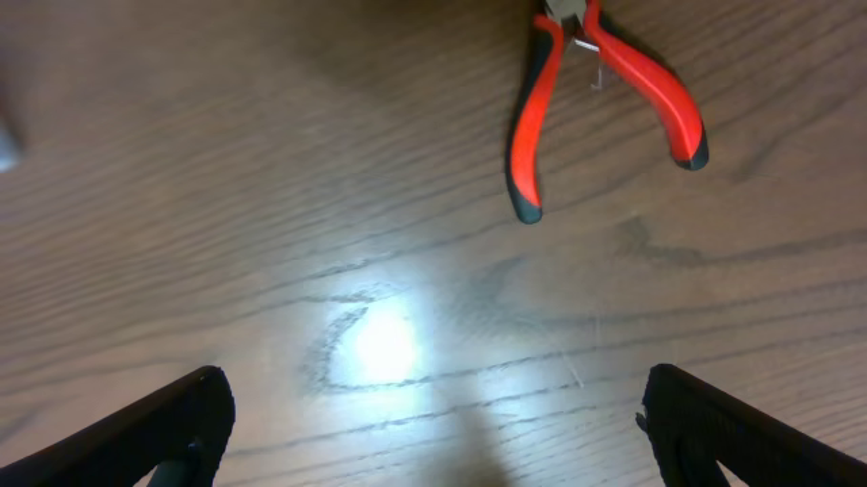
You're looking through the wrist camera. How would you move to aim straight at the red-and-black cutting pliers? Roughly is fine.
4 inches right / 2 inches up.
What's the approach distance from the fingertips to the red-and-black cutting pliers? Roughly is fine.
4 inches.
